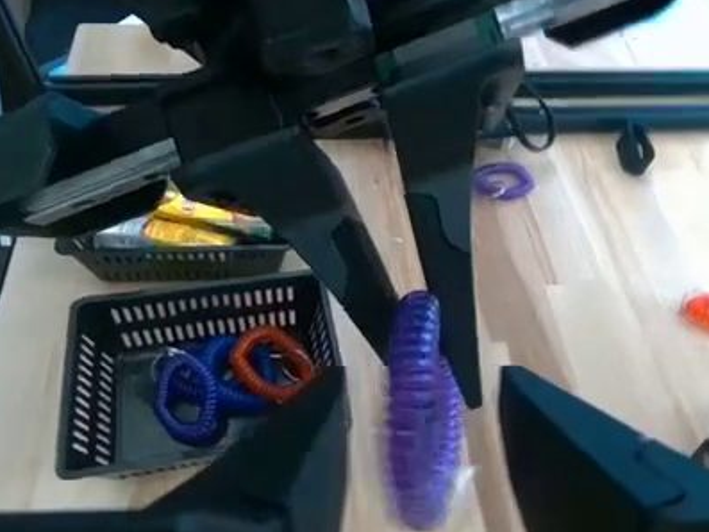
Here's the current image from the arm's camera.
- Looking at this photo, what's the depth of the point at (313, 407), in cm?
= 8.5
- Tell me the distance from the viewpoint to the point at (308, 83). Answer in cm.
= 13.3
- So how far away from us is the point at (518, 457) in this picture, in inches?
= 3.6
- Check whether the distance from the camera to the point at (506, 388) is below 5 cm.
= No
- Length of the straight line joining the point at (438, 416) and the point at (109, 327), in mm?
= 310
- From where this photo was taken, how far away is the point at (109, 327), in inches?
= 14.8
